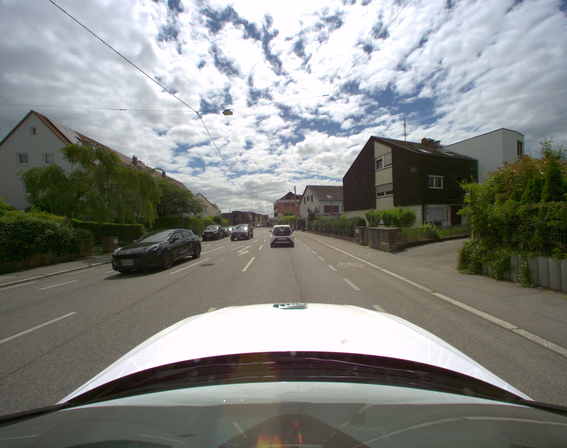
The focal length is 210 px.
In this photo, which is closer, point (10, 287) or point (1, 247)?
point (10, 287)

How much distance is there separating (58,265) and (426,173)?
961 inches

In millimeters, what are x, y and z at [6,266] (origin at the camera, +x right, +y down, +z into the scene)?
(-11027, 1697, 8338)

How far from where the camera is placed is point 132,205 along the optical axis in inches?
696

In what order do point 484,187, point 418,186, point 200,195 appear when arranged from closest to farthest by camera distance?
point 484,187
point 418,186
point 200,195

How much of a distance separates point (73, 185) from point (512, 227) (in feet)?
66.5

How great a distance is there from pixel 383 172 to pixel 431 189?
4714 mm

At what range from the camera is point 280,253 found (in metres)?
10.9

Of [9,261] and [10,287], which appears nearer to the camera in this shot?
[10,287]

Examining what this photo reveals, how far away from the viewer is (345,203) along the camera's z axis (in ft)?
88.5

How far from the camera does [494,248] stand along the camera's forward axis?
206 inches

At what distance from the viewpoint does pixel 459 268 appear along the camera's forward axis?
20.1ft

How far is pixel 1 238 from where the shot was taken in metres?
7.98

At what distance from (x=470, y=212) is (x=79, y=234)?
55.4ft

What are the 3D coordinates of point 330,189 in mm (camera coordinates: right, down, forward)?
(10869, -8324, 53934)

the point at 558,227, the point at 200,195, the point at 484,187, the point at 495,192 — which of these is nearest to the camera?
the point at 558,227

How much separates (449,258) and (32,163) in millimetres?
35837

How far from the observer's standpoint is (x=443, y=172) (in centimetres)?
1870

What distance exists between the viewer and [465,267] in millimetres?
5890

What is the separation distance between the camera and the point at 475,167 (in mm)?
20332

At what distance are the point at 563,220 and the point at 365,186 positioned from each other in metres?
20.3

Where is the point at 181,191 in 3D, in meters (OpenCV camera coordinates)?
(-11.93, -3.42, 23.77)

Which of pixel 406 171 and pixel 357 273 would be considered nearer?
pixel 357 273
